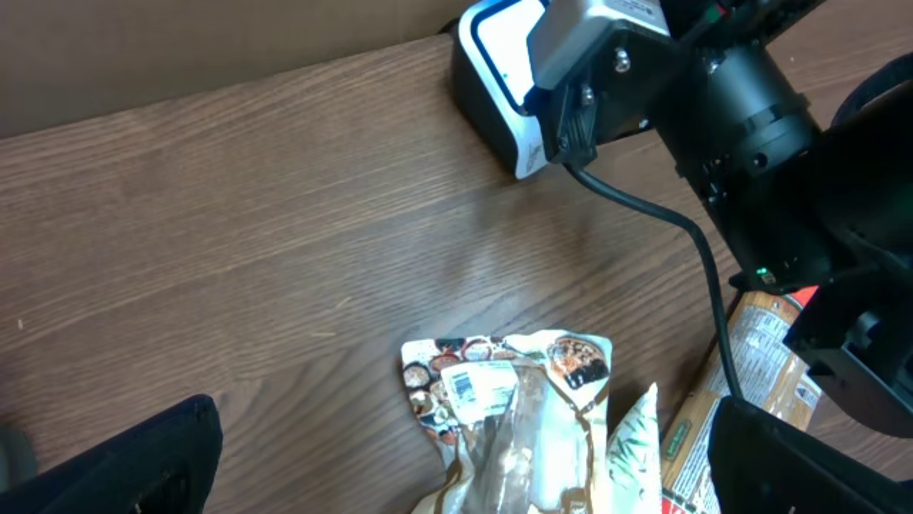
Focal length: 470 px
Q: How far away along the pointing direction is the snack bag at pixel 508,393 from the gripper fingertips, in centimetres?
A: 17.1 cm
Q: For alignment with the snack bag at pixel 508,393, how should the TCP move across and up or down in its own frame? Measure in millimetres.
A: 34 mm to the right, 148 mm down
